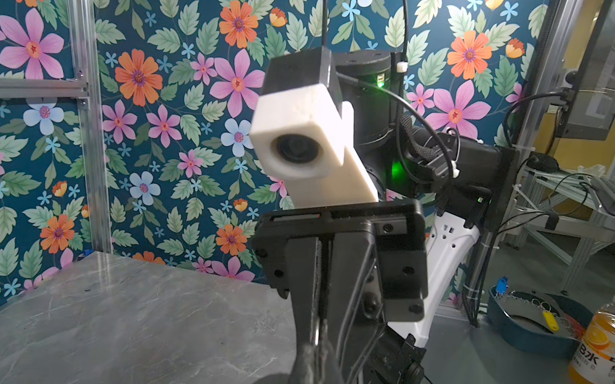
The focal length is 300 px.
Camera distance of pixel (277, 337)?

616 mm

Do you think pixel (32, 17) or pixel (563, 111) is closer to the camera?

pixel (563, 111)

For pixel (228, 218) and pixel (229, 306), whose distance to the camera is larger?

pixel (228, 218)

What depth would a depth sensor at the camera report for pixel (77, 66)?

706 mm

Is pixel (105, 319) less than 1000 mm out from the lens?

yes

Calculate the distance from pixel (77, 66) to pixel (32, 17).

115 mm

